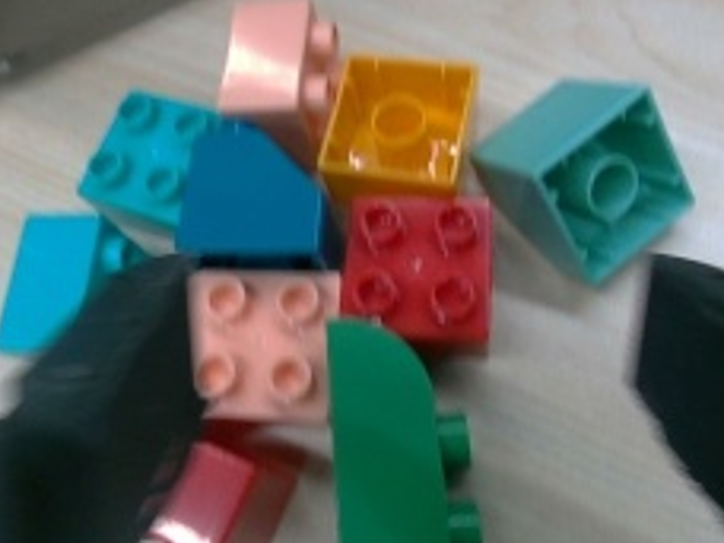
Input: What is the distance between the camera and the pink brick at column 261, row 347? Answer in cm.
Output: 14.7
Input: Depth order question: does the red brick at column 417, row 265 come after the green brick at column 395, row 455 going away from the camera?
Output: yes
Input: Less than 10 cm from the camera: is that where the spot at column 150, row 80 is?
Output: no
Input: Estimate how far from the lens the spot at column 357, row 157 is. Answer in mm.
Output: 165
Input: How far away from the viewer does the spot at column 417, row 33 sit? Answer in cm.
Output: 19.3
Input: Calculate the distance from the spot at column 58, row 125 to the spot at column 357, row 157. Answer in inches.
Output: 3.8
